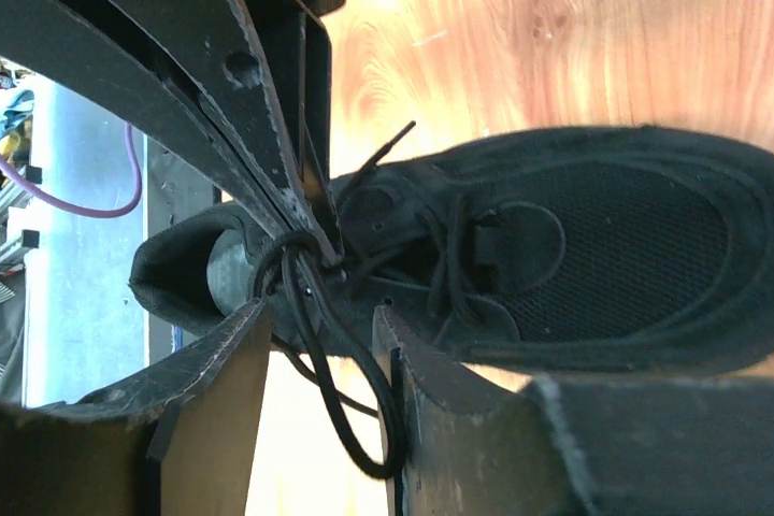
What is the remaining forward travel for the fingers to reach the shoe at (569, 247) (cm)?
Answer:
0.8 cm
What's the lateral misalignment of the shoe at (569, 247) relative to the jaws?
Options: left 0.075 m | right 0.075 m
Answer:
right 0.075 m
